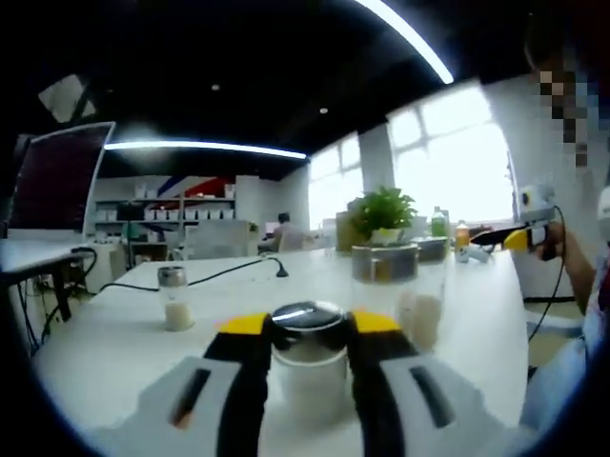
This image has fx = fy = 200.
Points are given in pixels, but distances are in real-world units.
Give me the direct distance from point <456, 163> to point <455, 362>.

2.59 m.

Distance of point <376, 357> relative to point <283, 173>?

5.96 m.

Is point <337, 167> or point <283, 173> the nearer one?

Point <337, 167>.

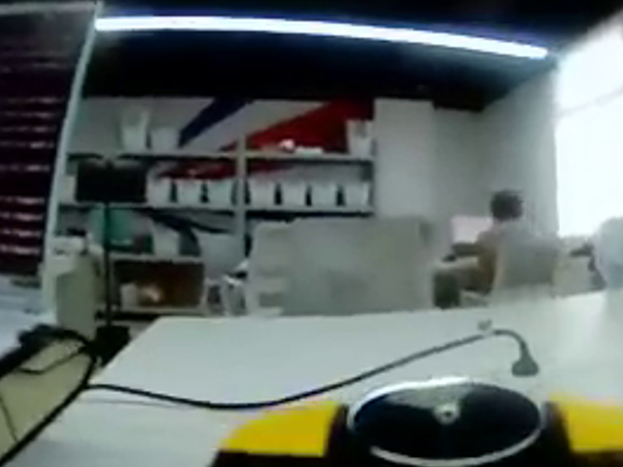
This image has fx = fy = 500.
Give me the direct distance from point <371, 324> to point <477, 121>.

5.15 m.

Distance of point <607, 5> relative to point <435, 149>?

2.66 m.

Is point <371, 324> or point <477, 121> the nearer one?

Point <371, 324>.

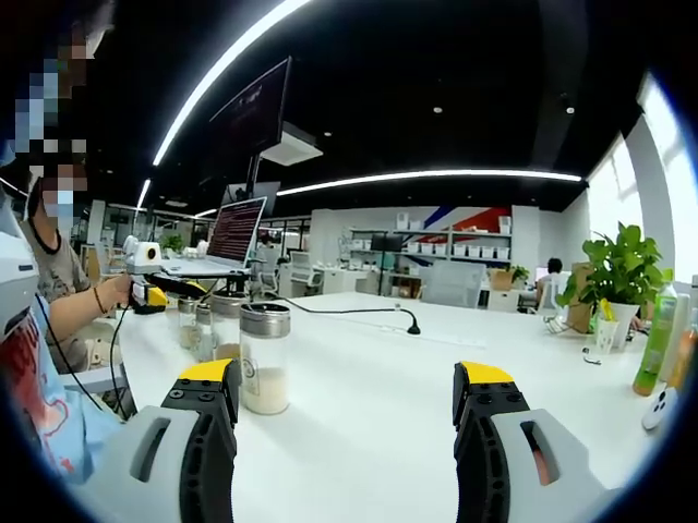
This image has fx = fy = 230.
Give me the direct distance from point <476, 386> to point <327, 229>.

5.99 m.

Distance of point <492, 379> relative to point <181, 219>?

6.18 m.

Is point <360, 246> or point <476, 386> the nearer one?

Point <476, 386>.

